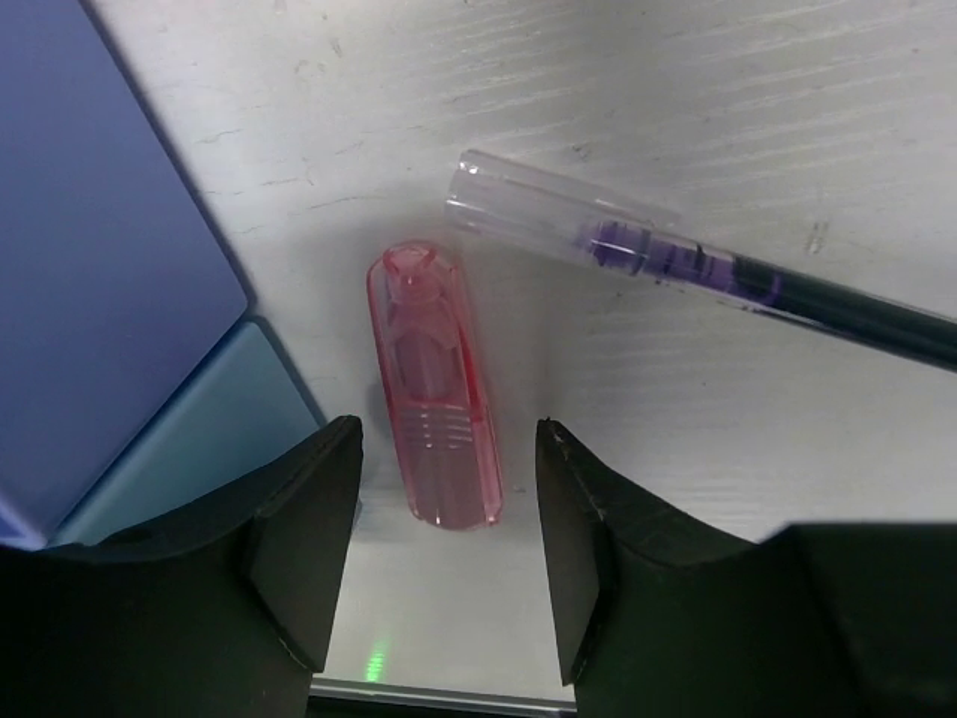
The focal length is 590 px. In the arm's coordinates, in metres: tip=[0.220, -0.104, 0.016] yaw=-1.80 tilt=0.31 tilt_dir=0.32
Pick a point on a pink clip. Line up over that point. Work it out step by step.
Pink clip: at (435, 395)
Spot straight below the gripper: (446, 430)
Offset right in the picture ≈ -0.002 m
Offset up in the picture ≈ 0.013 m
Picture right, in the arm's axes = (cos(yaw), sin(yaw)) = (cos(-1.80), sin(-1.80)) = (-0.227, -0.974)
Picture up, in the arm's axes = (-sin(yaw), cos(yaw)) = (0.974, -0.227)
Move = offset right × picture right + offset up × picture up = -0.002 × (-0.227, -0.974) + 0.013 × (0.974, -0.227) = (0.013, -0.001) m
Goal = tip + move = (0.220, -0.104) + (0.013, -0.001) = (0.233, -0.105) m
Length of the move = √(0.013² + (-0.001)²) = 0.013 m
Already lined up (within 0.02 m)? 0.013 < 0.02, so yes
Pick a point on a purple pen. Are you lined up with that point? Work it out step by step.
Purple pen: at (703, 269)
Spot straight below the gripper: (446, 430)
Offset right in the picture ≈ 0.052 m
Offset up in the picture ≈ 0.049 m
Picture right, in the arm's axes = (cos(yaw), sin(yaw)) = (cos(-1.80), sin(-1.80)) = (-0.227, -0.974)
Picture up, in the arm's axes = (-sin(yaw), cos(yaw)) = (0.974, -0.227)
Move = offset right × picture right + offset up × picture up = 0.052 × (-0.227, -0.974) + 0.049 × (0.974, -0.227) = (0.036, -0.062) m
Goal = tip + move = (0.220, -0.104) + (0.036, -0.062) = (0.256, -0.166) m
Length of the move = √(0.036² + (-0.062)²) = 0.072 m
Lined up (within 0.02 m)? 0.072 ≥ 0.02, so no
